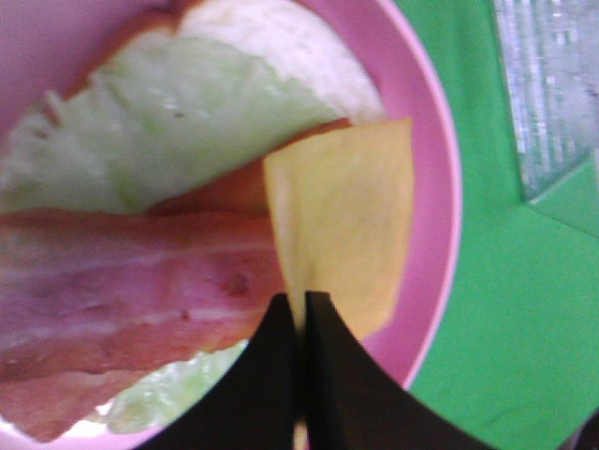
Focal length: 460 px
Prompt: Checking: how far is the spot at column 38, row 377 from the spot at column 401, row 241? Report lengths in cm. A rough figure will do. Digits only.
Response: 12

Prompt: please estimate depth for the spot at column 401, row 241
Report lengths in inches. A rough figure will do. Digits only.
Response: 7

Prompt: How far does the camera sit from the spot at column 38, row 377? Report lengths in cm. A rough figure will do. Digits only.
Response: 12

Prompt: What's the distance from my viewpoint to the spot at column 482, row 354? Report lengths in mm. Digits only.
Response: 272

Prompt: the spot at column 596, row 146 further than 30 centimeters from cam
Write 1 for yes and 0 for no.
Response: 0

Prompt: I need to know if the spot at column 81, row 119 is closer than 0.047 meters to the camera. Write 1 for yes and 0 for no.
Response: 0

